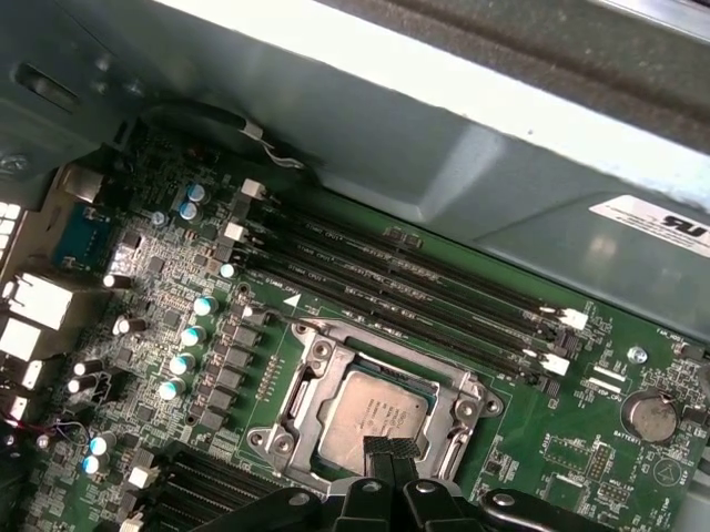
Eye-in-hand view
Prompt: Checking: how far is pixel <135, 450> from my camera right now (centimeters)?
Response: 20.3 centimeters

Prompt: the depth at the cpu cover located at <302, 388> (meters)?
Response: 0.197 meters

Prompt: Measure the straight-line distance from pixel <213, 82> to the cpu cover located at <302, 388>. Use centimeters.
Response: 12.9 centimeters

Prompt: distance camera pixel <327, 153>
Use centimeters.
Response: 16.0 centimeters

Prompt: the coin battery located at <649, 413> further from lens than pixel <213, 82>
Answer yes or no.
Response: yes

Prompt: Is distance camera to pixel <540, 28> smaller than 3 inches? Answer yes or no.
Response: yes

